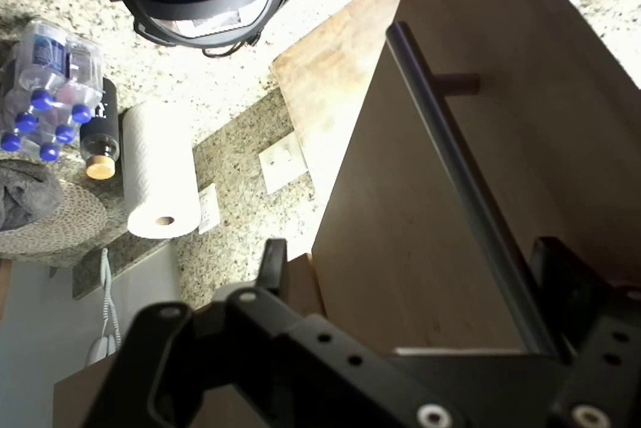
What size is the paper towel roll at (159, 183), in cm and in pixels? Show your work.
Physical span: about 32.4 cm
Opposite edges: (151, 102), (166, 238)
Span in pixels = sqrt((166 - 151)^2 + (238 - 102)^2) = 137 px
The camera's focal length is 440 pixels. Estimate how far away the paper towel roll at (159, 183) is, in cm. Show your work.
Depth = focal length * physical span / span in pixels = 440 * 32.4 / 137 = 104.1 cm
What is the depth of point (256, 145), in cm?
110.0
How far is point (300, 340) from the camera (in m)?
0.09
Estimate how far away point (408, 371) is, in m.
0.09
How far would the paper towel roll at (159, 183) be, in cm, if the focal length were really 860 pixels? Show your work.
Depth = focal length * physical span / span in pixels = 860 * 32.4 / 137 = 203.4 cm
